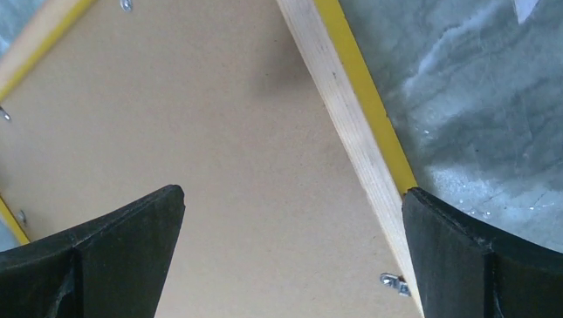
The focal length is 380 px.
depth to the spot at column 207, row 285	27 centimetres
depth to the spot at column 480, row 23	13 centimetres
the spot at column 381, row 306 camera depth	20 centimetres
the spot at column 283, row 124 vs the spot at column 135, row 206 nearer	the spot at column 135, row 206
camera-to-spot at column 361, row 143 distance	16 centimetres
